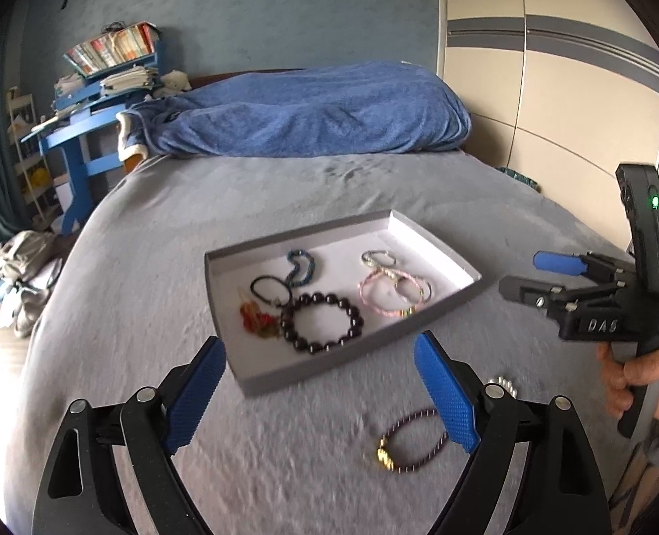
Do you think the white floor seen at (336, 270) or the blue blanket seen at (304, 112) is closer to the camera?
The white floor
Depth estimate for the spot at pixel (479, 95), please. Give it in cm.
131.2cm
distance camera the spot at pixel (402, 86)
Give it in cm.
89.6cm
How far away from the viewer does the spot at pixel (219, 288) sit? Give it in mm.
313mm
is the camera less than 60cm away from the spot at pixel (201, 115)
No
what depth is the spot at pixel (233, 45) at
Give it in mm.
1125mm
